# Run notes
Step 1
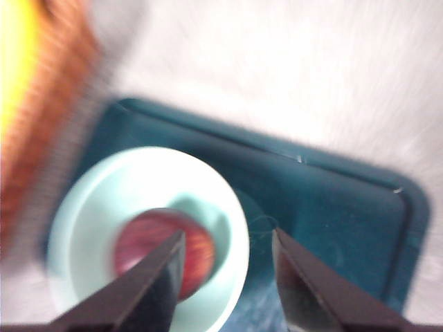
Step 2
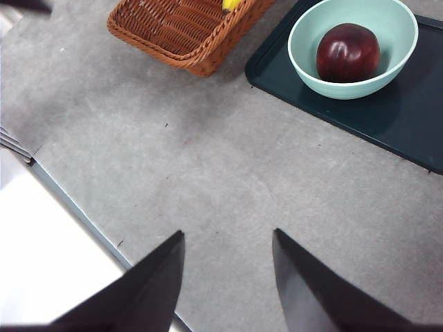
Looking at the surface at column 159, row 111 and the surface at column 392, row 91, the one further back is the surface at column 159, row 111.
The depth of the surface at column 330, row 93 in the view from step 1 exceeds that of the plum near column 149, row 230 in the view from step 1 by 53 millimetres.
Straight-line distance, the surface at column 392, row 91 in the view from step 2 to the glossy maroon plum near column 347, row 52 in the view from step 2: 73 millimetres.
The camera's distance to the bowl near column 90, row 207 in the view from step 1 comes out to 212 millimetres.
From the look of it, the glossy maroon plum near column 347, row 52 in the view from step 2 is 304 millimetres from the camera.
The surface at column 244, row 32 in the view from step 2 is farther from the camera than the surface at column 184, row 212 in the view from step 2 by 77 millimetres.
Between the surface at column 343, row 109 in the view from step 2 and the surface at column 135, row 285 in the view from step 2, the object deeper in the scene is the surface at column 343, row 109 in the view from step 2.
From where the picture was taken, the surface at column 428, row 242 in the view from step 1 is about 202 millimetres away.
